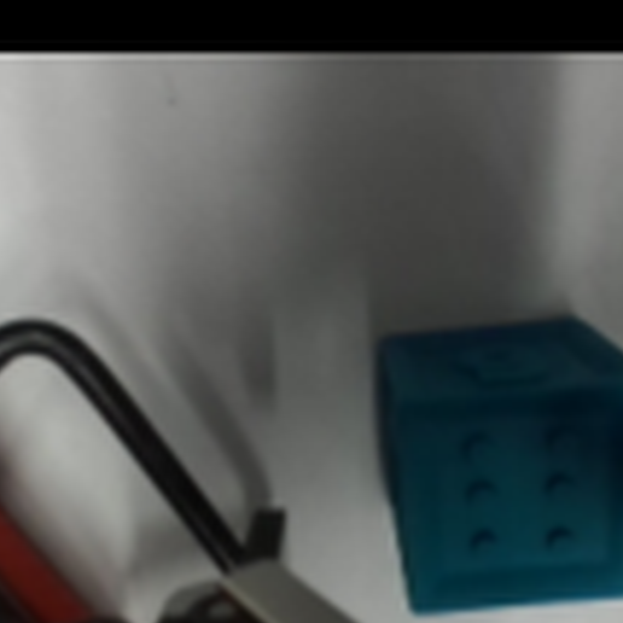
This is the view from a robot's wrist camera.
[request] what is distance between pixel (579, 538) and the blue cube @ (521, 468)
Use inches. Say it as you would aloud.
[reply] One inch.
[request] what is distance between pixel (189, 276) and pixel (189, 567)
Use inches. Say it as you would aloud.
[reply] Four inches.
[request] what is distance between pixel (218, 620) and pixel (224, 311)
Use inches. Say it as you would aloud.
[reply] Four inches.
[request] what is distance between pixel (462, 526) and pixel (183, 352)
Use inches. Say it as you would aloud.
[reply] Four inches.
